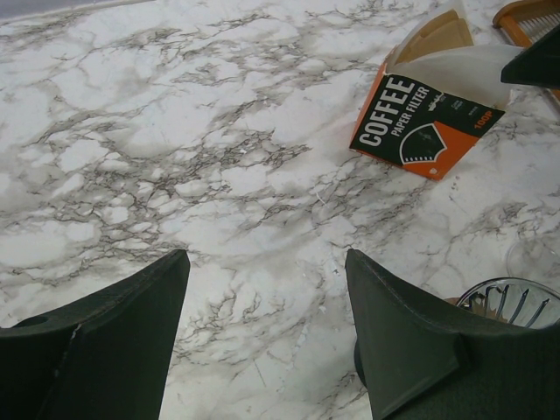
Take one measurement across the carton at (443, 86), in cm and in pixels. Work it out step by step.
True size ≈ 17.2 cm
Opposite edges: (386, 161), (476, 45)
Size in the image = √((476 − 386)² + (161 − 45)²) = 147 px
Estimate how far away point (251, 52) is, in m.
0.52
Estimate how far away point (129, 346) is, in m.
0.09
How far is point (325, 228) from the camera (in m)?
0.43
